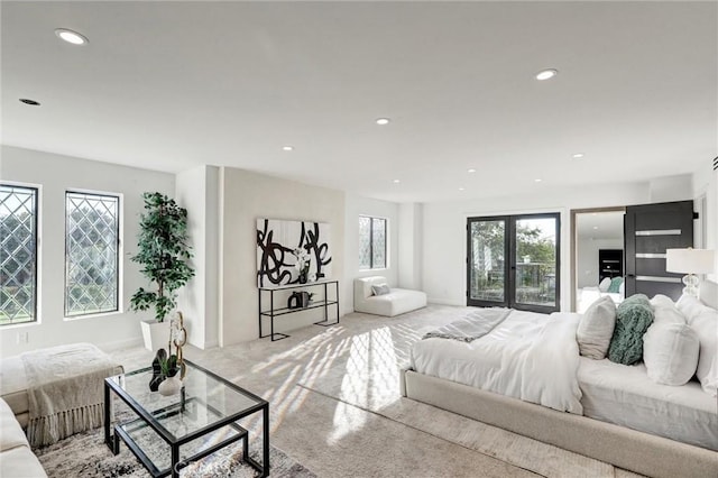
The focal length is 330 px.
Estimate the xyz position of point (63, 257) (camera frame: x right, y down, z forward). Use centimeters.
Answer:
(-347, 22, 392)

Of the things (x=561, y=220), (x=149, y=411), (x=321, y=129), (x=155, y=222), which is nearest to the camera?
(x=149, y=411)

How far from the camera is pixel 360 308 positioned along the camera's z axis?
6699 millimetres

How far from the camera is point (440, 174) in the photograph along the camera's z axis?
485 cm

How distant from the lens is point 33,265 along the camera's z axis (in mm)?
3760

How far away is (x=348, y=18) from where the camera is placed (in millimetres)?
1521

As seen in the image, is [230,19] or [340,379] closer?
[230,19]

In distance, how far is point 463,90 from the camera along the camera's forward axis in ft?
7.29

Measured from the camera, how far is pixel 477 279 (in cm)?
737

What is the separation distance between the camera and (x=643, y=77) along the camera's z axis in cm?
204

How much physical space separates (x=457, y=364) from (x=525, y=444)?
0.68 m

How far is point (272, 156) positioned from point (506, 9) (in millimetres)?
2953

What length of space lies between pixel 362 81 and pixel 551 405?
8.12 feet

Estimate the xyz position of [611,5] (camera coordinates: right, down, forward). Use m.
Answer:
(1.08, -0.99, 1.42)

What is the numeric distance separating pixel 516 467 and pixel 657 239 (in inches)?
179

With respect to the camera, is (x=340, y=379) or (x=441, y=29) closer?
(x=441, y=29)

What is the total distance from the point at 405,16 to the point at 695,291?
3.97 metres

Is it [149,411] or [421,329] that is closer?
[149,411]

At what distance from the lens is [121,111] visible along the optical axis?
258cm

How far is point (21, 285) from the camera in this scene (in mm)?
3699

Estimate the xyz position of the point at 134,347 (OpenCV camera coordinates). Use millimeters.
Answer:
(-2984, 1436, 4430)

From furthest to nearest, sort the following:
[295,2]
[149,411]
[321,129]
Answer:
1. [321,129]
2. [149,411]
3. [295,2]

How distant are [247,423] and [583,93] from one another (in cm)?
339
